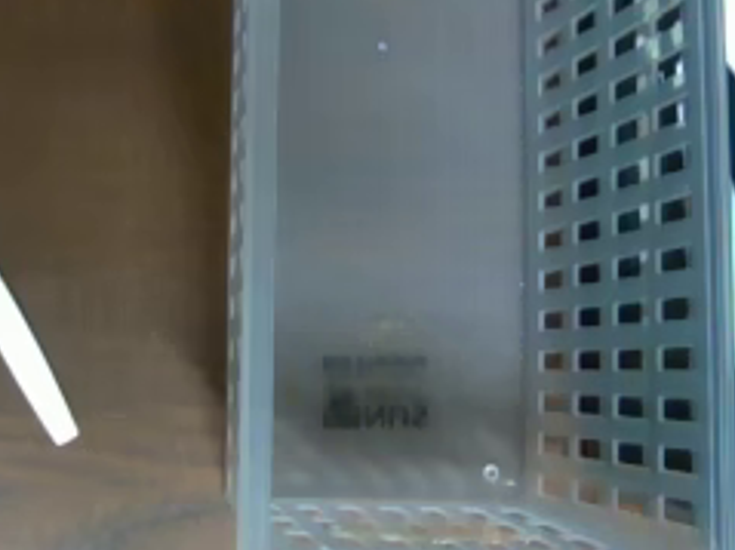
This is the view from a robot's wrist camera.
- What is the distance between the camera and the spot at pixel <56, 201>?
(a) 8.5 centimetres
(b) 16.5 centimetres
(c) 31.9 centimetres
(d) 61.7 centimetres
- (c)
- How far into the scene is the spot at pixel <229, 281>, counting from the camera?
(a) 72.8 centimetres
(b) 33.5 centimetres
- (b)
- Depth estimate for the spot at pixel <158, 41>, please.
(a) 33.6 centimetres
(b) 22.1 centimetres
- (a)
